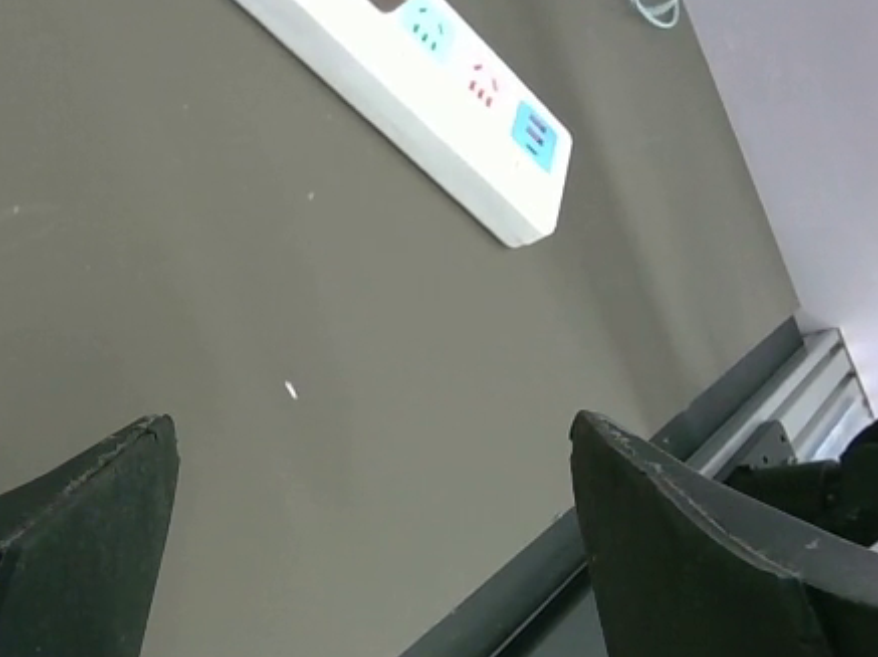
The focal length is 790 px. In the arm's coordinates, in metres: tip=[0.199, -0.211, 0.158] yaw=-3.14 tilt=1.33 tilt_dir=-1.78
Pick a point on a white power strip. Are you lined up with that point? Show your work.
White power strip: at (416, 69)
Going straight down, the gripper lands at: (86, 517)
Error right in the picture ≈ 0.115 m
Error up in the picture ≈ 0.218 m
Picture right, in the arm's axes = (cos(yaw), sin(yaw)) = (cos(-3.14), sin(-3.14)) = (-1.000, -0.002)
Picture up, in the arm's axes = (-sin(yaw), cos(yaw)) = (0.002, -1.000)
Move = error right × picture right + error up × picture up = 0.115 × (-1.000, -0.002) + 0.218 × (0.002, -1.000) = (-0.115, -0.218) m
New position = tip + move = (0.199, -0.211) + (-0.115, -0.218) = (0.084, -0.429) m
Distance to move = √((-0.115)² + (-0.218)²) = 0.246 m
Lined up (within 0.02 m)? 0.246 ≥ 0.02, so no
